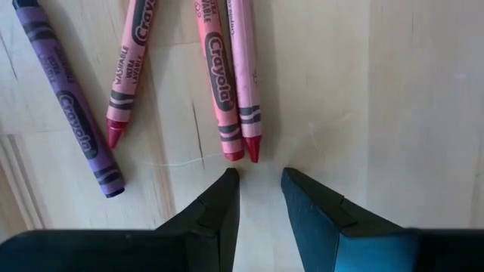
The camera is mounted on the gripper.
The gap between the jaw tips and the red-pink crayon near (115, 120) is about 7 cm.
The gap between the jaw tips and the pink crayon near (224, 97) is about 4 cm.
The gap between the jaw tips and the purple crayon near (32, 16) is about 11 cm.
